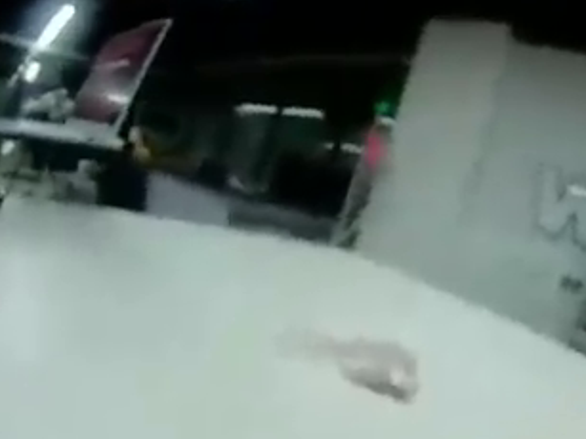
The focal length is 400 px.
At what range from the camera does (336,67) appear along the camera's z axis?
11.272 feet

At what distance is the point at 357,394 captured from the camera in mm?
283

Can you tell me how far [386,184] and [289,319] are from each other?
255.0 centimetres

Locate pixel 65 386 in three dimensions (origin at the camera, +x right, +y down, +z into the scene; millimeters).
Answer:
(-122, 85, 179)

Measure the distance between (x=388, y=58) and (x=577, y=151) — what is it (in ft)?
5.551

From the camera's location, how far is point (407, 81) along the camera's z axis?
9.475ft

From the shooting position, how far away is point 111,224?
2.031 feet

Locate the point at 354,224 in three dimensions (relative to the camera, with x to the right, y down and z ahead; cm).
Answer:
(44.1, 3.1, 291.5)

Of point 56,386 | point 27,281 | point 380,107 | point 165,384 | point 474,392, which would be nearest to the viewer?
point 56,386

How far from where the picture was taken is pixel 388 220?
9.164ft

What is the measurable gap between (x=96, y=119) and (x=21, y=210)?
26.4 centimetres

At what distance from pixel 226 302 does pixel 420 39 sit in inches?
120.81

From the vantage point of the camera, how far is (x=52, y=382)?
0.176 m

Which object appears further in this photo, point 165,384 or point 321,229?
point 321,229

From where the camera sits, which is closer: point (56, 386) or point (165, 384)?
point (56, 386)

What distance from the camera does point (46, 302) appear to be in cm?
26.7

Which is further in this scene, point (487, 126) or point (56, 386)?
point (487, 126)

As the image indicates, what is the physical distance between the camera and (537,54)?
7.910ft

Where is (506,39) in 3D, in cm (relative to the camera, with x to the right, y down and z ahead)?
(151.0, -134.9, 242.1)

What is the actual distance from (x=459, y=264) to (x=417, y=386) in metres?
2.462

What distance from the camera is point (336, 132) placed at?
3.346m

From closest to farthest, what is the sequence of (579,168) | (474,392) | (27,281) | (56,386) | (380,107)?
(56,386)
(27,281)
(474,392)
(579,168)
(380,107)

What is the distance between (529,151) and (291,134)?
6.696 ft
